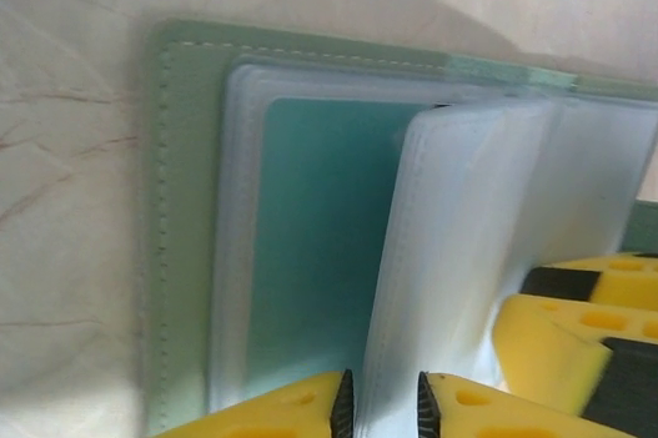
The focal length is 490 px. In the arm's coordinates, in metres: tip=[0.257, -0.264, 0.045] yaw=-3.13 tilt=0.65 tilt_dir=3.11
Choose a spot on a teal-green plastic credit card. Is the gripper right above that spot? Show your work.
Teal-green plastic credit card: at (316, 247)
Going straight down, the gripper lands at: (323, 332)
Error right in the picture ~ 0.001 m
Error up in the picture ~ 0.022 m
Picture right, in the arm's axes = (cos(yaw), sin(yaw)) = (cos(-3.13), sin(-3.13)) = (-1.000, -0.012)
Picture up, in the arm's axes = (-sin(yaw), cos(yaw)) = (0.012, -1.000)
Move = error right * picture right + error up * picture up = 0.001 * (-1.000, -0.012) + 0.022 * (0.012, -1.000) = (-0.001, -0.022) m
Target = tip + move = (0.257, -0.264) + (-0.001, -0.022) = (0.256, -0.286) m
Distance to move = sqrt((-0.001)**2 + (-0.022)**2) = 0.022 m
Lined up (within 0.02 m)? 0.022 >= 0.02, so no
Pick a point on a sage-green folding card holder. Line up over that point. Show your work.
Sage-green folding card holder: at (179, 236)
Going straight down, the gripper lands at: (323, 332)
Error right in the picture ~ -0.024 m
Error up in the picture ~ 0.032 m
Picture right, in the arm's axes = (cos(yaw), sin(yaw)) = (cos(-3.13), sin(-3.13)) = (-1.000, -0.012)
Picture up, in the arm's axes = (-sin(yaw), cos(yaw)) = (0.012, -1.000)
Move = error right * picture right + error up * picture up = -0.024 * (-1.000, -0.012) + 0.032 * (0.012, -1.000) = (0.024, -0.032) m
Target = tip + move = (0.257, -0.264) + (0.024, -0.032) = (0.281, -0.296) m
Distance to move = sqrt(0.024**2 + (-0.032)**2) = 0.040 m
Lined up already (within 0.02 m)? 0.040 >= 0.02, so no
